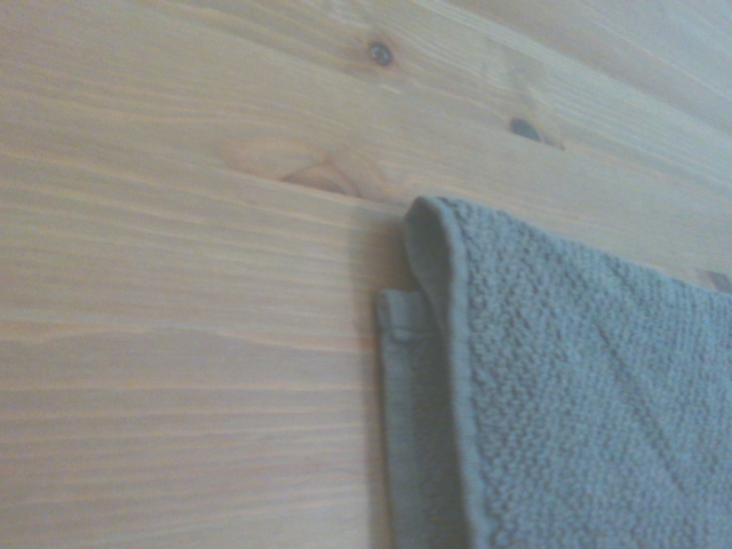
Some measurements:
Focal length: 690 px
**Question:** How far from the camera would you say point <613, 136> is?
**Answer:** roughly 362 mm

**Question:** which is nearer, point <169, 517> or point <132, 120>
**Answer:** point <169, 517>

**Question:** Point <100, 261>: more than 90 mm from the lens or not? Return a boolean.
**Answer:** true

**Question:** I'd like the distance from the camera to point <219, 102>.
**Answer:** roughly 215 mm

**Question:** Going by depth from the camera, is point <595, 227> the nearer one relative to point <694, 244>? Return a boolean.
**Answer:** true

